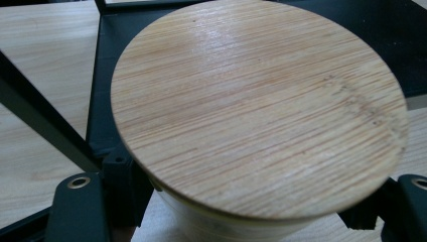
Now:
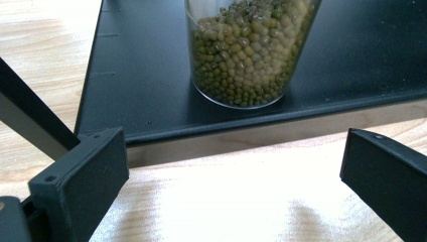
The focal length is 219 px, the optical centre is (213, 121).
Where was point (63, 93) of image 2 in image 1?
[73, 108]
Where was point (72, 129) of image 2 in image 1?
[83, 138]
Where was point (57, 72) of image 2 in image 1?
[66, 90]
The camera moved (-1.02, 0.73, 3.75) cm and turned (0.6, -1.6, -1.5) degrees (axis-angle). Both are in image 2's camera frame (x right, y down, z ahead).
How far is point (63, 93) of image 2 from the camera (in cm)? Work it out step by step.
In image 1: (73, 108)
Lens distortion: small
Corrected for the turn = (73, 108) rotated by (-0.6, 1.6, 1.5) degrees = (82, 107)
Disparity in x = 82 - 63 = 19 px
Pixels from centre = 82 - 213 = -131 px
Depth = (focal length * move right - pixels from centre * move ahead) / disparity = (219 * (-1.02) - (-131) * 3.75) / 19 = (-223.38 - (-491.25)) / 19 = 267.87 / 19 = 14.1 cm
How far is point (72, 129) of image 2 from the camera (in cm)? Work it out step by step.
In image 1: (83, 138)
Lens distortion: small
Corrected for the turn = (83, 138) rotated by (-0.6, 1.6, 1.5) degrees = (91, 137)
Disparity in x = 91 - 72 = 19 px
Pixels from centre = 91 - 213 = -122 px
Depth = (focal length * move right - pixels from centre * move ahead) / disparity = (219 * (-1.02) - (-122) * 3.75) / 19 = (-223.38 - (-457.5)) / 19 = 234.12 / 19 = 12.3 cm
